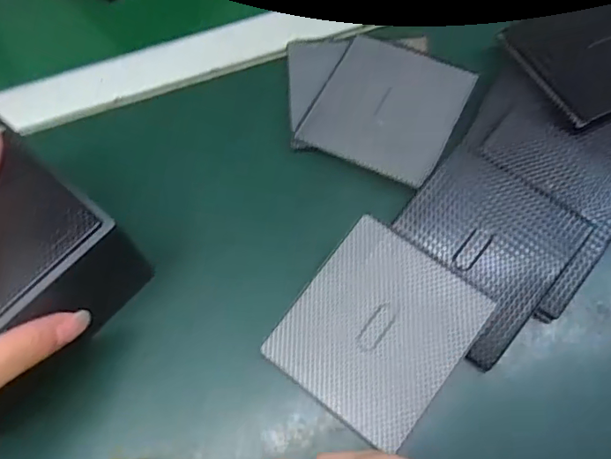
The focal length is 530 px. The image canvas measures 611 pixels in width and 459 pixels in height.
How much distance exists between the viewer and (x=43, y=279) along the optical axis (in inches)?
10.40

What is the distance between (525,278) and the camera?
1.042 ft

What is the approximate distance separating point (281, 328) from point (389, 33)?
0.807 feet

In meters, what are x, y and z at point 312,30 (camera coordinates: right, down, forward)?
(0.006, -0.157, 0.420)

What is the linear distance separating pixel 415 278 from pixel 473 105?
13.6cm

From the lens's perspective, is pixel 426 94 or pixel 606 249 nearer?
pixel 606 249

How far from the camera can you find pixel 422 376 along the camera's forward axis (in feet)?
1.017

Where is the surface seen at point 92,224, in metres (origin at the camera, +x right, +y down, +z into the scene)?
(-0.109, -0.002, 0.275)

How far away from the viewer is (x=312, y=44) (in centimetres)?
41.2

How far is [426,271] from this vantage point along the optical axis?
1.077 feet

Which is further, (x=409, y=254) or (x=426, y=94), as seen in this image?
(x=426, y=94)

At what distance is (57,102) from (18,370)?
0.218 metres

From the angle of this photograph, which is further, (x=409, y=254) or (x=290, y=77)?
(x=290, y=77)

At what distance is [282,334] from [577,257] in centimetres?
18.4

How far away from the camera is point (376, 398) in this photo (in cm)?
30.9

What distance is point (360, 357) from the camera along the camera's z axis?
318 millimetres

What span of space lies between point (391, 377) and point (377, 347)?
0.019 meters

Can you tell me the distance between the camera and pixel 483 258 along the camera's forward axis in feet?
1.066

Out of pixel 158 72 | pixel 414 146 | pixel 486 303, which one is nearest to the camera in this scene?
pixel 486 303

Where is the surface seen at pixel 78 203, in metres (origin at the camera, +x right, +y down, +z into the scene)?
(-0.117, -0.013, 0.276)

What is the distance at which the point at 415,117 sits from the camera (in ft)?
1.232

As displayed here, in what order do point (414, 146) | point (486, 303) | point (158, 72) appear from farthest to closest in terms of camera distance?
point (158, 72) → point (414, 146) → point (486, 303)

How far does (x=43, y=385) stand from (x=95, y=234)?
11.9 centimetres
